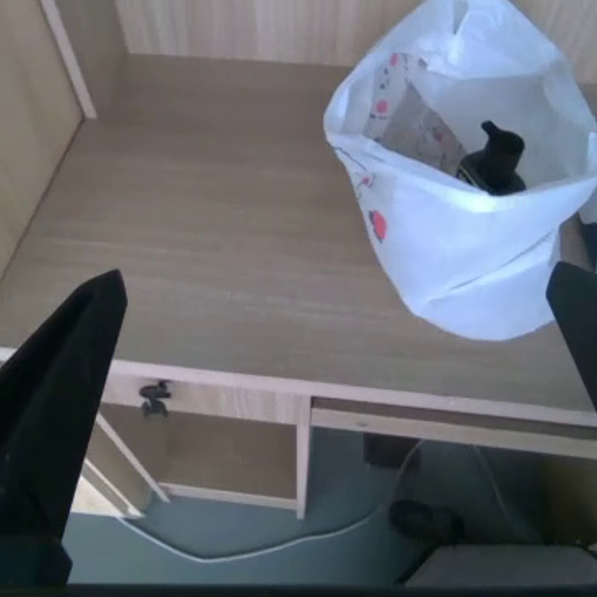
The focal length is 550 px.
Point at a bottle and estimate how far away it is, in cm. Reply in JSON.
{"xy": [488, 166], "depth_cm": 47.2}
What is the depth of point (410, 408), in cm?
53.7
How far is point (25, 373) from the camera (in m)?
0.10
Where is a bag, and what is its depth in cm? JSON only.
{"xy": [461, 68], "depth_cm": 60.9}
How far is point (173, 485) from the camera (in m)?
1.00
